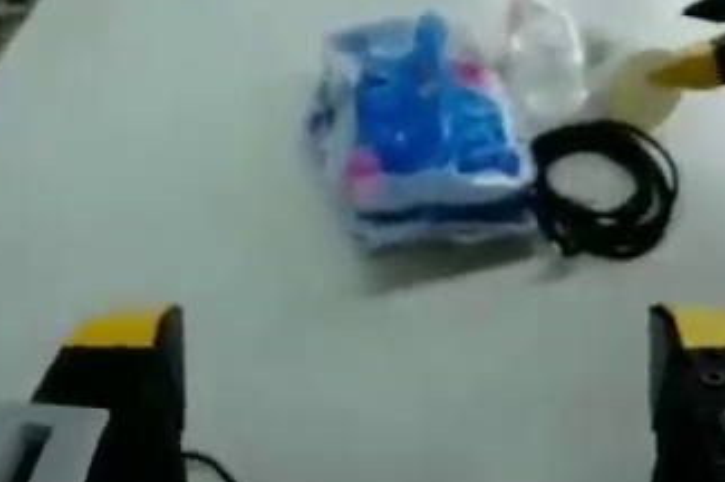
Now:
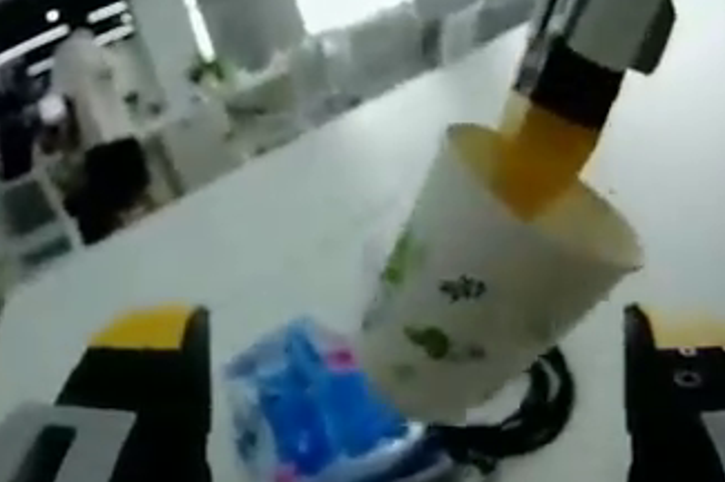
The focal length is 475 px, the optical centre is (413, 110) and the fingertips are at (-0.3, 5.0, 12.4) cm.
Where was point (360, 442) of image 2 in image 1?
[466, 161]
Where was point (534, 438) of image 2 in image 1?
[616, 248]
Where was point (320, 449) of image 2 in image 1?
[420, 149]
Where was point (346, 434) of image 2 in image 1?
[460, 143]
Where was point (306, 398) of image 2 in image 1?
[420, 93]
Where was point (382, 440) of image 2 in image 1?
[490, 169]
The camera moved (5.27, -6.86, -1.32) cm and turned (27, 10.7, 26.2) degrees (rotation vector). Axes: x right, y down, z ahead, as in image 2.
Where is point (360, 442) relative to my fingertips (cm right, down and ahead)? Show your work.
In image 1: (466, 161)
Lens distortion: too large to triangulate
Depth ~ 23.4 cm
Right of the camera ~ -3.2 cm
Down from the camera ~ 20.1 cm
Offset = (right, down, depth) - fingertips = (-3.2, 20.1, 23.4) - (-0.3, 5.0, 12.4) = (-2.9, 15.1, 11.0) cm
Is that point where the fingertips would close? no
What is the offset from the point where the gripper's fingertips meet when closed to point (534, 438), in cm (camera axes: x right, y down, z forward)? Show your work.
In image 1: (616, 248)
Lens distortion: large, but it has little effect on this depth
Without the rotation = (616, 248) rotated by (-27, -10.7, -26.2) degrees = (652, 404)
Parallax in x = 652 - 534 = 118 px
Pixels from centre = 652 - 413 = 239 px
Depth = (focal length * move right - pixels from centre * move ahead) / parallax = (475 * 5.27 - 239 * (-1.32)) / 118 = (2503.25 - (-315.48)) / 118 = 2818.73 / 118 = 23.9 cm
Right of the camera ~ 7.6 cm
Down from the camera ~ 20.6 cm
Offset = (right, down, depth) - fingertips = (7.6, 20.6, 23.9) - (-0.3, 5.0, 12.4) = (7.9, 15.6, 11.5) cm
Is that point where the fingertips would close? no
